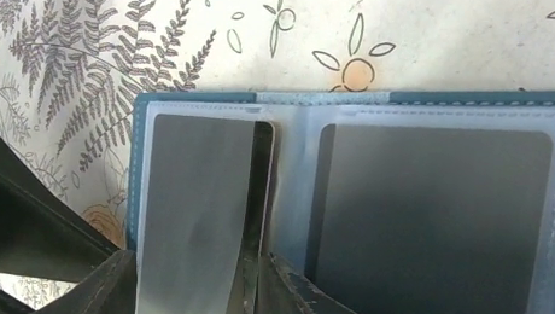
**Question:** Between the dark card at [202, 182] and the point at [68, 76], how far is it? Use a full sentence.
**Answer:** The estimated distance from the dark card at [202, 182] to the point at [68, 76] is 10.2 centimetres.

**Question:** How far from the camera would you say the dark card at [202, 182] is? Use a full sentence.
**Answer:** The scene depth at the dark card at [202, 182] is 18.5 centimetres.

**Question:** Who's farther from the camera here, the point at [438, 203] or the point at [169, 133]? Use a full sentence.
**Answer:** Comparing the point at [438, 203] with the point at [169, 133], the object at greater depth is the point at [169, 133].

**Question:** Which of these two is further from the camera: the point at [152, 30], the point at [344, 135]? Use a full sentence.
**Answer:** Ranking the point at [152, 30] and the point at [344, 135] by depth, the farther comes out as the point at [152, 30].

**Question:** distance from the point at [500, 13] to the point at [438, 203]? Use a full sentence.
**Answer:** As the crow flies, the point at [500, 13] to the point at [438, 203] is 4.6 centimetres.

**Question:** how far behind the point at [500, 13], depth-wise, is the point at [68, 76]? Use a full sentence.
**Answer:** Along the optical axis, the point at [68, 76] is offset behind the point at [500, 13] by 11.0 centimetres.

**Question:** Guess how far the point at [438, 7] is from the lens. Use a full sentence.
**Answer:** The camera is separated from the point at [438, 7] by 13.8 centimetres.

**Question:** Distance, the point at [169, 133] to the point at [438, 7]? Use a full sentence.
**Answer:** distance from the point at [169, 133] to the point at [438, 7] is roughly 9.6 centimetres

